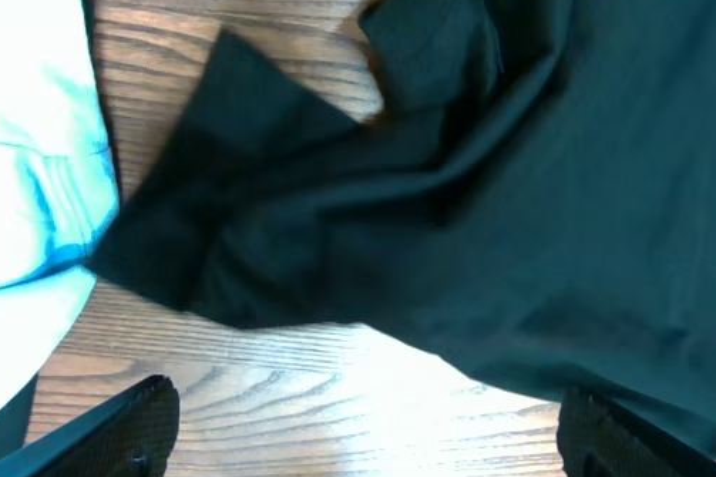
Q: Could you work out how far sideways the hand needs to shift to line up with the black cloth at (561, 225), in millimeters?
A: Right: 86 millimeters.
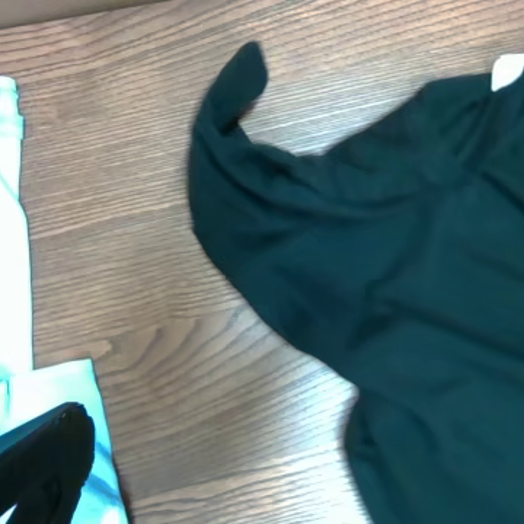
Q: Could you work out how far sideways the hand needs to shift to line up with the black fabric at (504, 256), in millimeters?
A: Right: 152 millimeters.
